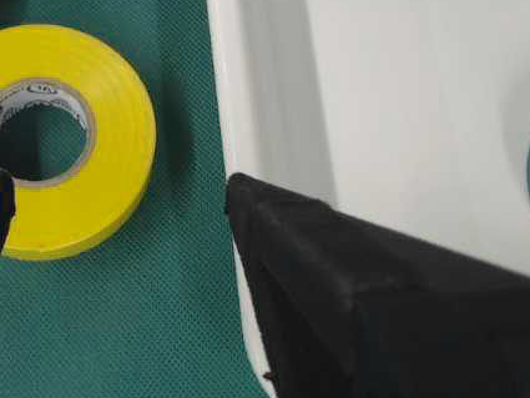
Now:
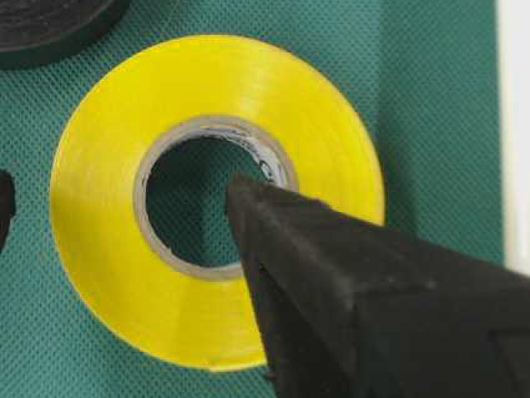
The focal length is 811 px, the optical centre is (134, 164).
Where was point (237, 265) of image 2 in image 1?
[56, 179]
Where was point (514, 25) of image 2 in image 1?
out of view
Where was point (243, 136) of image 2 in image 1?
[57, 93]
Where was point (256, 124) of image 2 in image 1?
[61, 81]
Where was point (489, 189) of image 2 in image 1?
hidden
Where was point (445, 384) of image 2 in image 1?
on the gripper
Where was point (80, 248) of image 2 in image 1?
out of view
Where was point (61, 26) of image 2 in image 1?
out of view
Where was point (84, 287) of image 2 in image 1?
out of view
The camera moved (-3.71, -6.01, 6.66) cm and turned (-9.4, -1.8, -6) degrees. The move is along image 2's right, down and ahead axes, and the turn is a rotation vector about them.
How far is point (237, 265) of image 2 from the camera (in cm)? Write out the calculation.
Same point in image 1: (56, 179)
Lens distortion: small
Without the rotation = (56, 179) rotated by (9.4, 1.8, 6) degrees = (87, 38)
Parallax in y = 38 − 265 = -227 px
Pixels from centre = 38 − 164 = -126 px
Depth = (focal length × move down − pixels from centre × move ahead) / parallax = (811 × (-6.01) − (-126) × 6.66) / (-227) = (-4874.11 − (-839.16)) / (-227) = -4034.95 / (-227) = 17.8 cm
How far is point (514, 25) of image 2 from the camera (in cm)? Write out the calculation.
Same point in image 1: out of view, so can't triangulate
Depth by eye ≈ 15.9 cm
